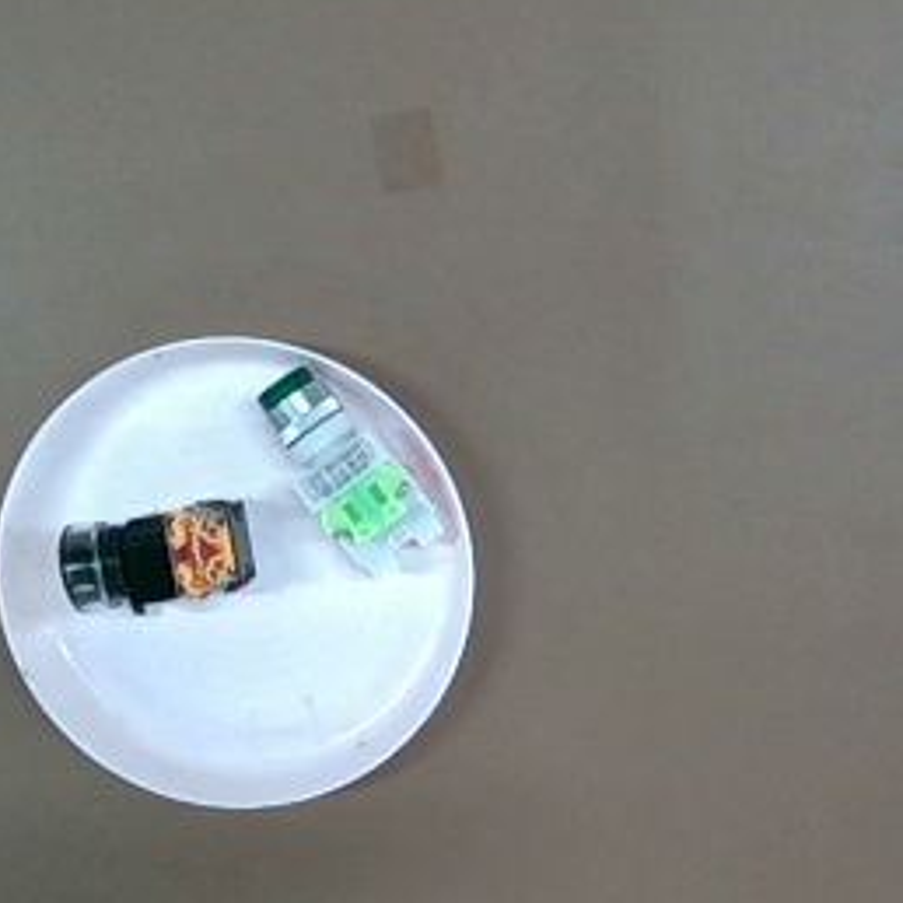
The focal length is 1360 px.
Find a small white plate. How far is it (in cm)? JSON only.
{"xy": [267, 694], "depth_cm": 54.8}
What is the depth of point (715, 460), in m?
0.542
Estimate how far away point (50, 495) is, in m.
0.531
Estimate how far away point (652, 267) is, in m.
0.532
